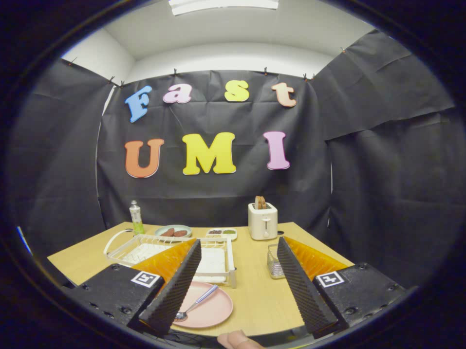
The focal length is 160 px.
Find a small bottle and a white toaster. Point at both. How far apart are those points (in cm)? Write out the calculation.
Small bottle: at (136, 217), depth ≈ 64.2 cm
White toaster: at (262, 217), depth ≈ 65.4 cm
Difference in the image plane ≈ 62.0 cm
Depth difference = 65.4 - 64.2 = 1.2 cm
Total distance = √(difference in the image plane² + depth difference²) = √(62.0² + 1.2²) = 62.0 cm
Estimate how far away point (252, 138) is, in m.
0.986
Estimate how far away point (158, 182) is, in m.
0.915
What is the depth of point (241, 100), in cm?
98.1
